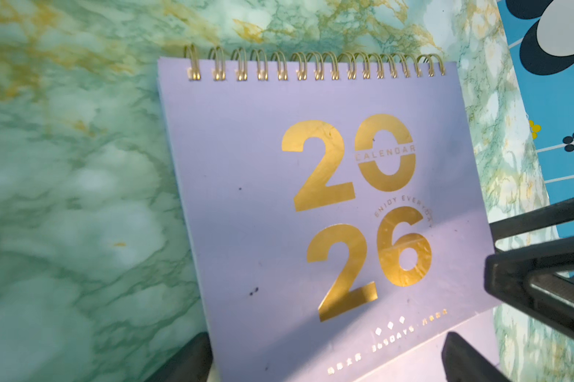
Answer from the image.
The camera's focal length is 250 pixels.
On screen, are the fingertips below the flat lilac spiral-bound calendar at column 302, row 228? Yes
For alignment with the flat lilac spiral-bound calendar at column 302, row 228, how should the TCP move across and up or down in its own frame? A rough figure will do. Left by 1 centimetre; up by 3 centimetres
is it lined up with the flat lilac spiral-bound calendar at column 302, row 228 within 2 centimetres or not No
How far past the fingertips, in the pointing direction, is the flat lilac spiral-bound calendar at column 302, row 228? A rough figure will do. 3 centimetres
